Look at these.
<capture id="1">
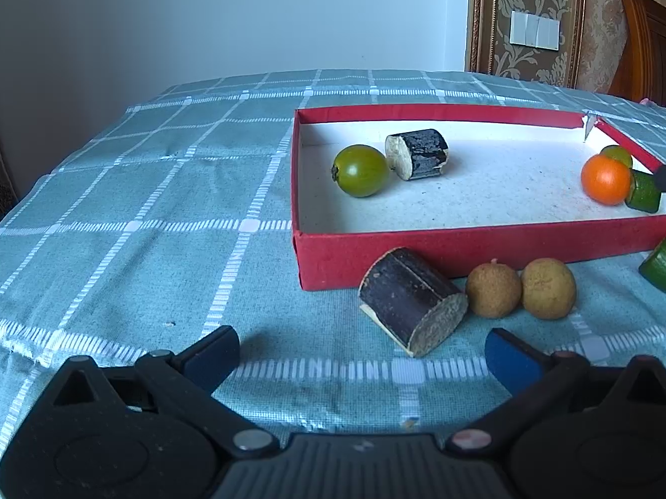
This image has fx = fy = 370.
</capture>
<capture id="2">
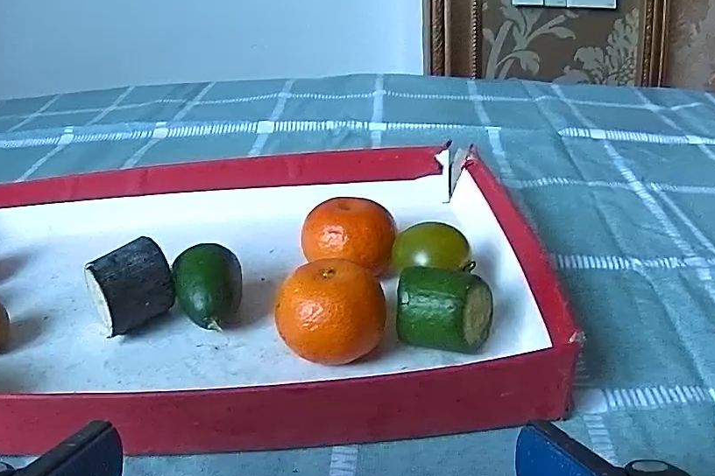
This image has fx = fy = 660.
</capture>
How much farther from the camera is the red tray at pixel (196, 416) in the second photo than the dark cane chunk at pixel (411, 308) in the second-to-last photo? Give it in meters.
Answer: 0.068 meters
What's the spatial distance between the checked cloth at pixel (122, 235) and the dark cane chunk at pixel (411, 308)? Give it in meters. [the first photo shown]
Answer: 0.198 meters
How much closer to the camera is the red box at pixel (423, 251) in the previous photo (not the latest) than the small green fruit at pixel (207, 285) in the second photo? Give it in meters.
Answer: 0.103 meters
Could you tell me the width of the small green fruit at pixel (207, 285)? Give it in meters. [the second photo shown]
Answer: 0.029 meters
